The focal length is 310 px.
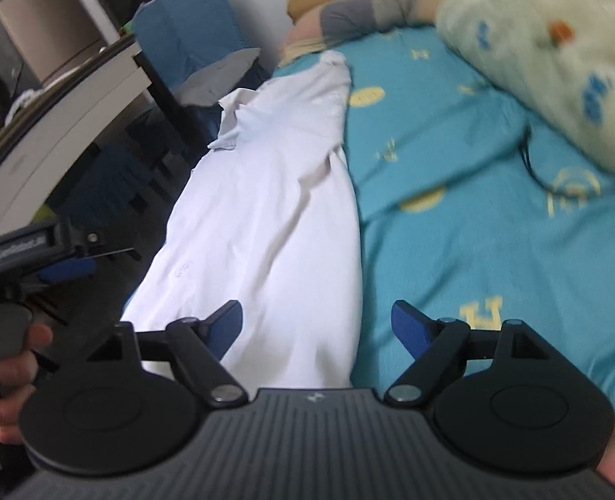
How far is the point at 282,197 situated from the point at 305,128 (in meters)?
0.139

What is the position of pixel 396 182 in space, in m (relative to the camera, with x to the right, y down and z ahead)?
(0.096, -0.073, 0.317)

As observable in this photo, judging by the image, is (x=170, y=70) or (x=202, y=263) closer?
(x=202, y=263)

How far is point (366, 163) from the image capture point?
14.01 inches

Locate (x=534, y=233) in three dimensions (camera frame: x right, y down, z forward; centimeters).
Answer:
(21.2, -1.2, 22.6)

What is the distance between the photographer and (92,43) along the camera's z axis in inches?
47.68

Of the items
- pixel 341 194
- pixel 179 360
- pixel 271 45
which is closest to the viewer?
pixel 179 360

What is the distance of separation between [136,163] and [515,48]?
4.317ft

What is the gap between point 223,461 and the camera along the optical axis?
0.130ft

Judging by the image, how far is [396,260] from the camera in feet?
0.878

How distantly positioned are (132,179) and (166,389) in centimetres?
130.6

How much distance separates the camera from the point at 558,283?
0.193m

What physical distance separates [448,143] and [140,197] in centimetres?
155.5

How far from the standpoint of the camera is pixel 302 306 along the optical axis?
0.262 m

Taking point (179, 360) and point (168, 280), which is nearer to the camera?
point (179, 360)

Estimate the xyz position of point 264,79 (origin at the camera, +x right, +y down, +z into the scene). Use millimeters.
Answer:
(-188, -711, 1125)

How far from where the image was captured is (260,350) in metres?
0.258

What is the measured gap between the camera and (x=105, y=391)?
50 mm

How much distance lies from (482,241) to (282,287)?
0.192 metres

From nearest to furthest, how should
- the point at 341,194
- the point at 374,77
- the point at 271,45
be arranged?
the point at 341,194 < the point at 374,77 < the point at 271,45

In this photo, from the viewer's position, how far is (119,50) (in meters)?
0.614

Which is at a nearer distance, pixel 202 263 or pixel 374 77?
pixel 202 263

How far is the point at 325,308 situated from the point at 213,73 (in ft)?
3.491
